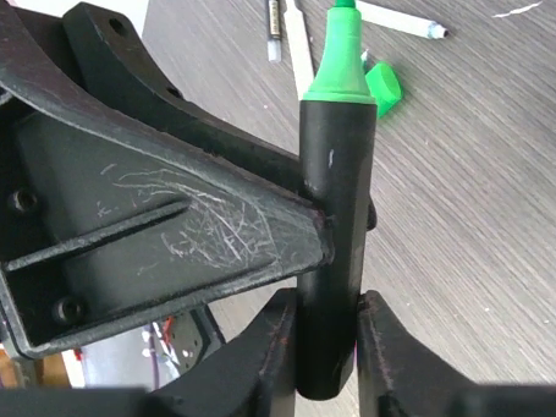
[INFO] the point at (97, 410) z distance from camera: 0.034 m.
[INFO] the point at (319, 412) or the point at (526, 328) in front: The point at (526, 328).
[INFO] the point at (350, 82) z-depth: 0.117 m.
